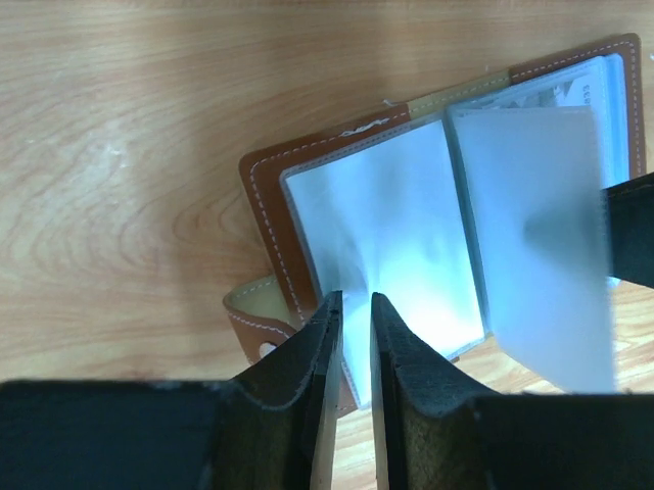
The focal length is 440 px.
The open card holder seen at [266, 194] has a depth from the camera of 13.7 cm.
In this image, the depth of the raised leaf seen at [542, 234] is roughly 12.6 cm.
The depth of the point at [227, 148] is 13.7 cm.
From where the picture was taken, the point at [168, 335] is about 14.8 cm away.
Of the point at [447, 284] and the point at [527, 157], the one farther from the camera is the point at [447, 284].
The point at [349, 29] is at a depth of 13.6 cm.
The segment joining the point at [349, 29] and the raised leaf seen at [542, 234] has a length of 8.5 cm.
The distance from the open card holder seen at [266, 194] to the point at [168, 335] is 5.7 cm.
